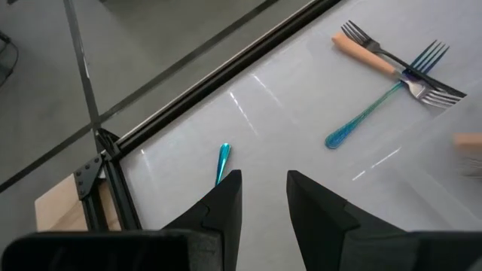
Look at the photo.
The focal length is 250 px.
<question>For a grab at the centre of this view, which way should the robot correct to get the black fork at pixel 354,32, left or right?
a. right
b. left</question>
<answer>a. right</answer>
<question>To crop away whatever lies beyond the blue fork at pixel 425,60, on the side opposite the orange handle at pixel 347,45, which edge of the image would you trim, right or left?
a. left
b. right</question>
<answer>b. right</answer>
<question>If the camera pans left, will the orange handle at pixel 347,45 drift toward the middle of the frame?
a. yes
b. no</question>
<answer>b. no</answer>
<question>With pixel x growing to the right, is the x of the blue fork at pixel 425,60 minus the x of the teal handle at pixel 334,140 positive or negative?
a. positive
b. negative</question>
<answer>a. positive</answer>
